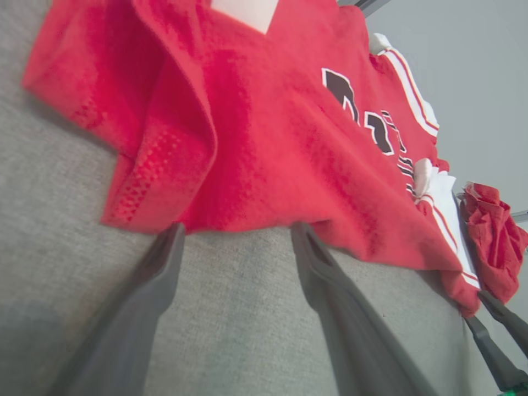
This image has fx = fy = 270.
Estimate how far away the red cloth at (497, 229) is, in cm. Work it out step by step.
True size ~ 16.8 cm
Edges: (486, 185), (514, 293)
Size in the image = sqrt((514 - 486)**2 + (293 - 185)**2) = 112 px
Distance from the camera = focal length * true size / size in the image = 270 * 16.8 / 112 = 40.5 cm
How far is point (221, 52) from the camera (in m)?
0.10
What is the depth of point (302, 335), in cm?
12.6
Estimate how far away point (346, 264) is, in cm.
15.6
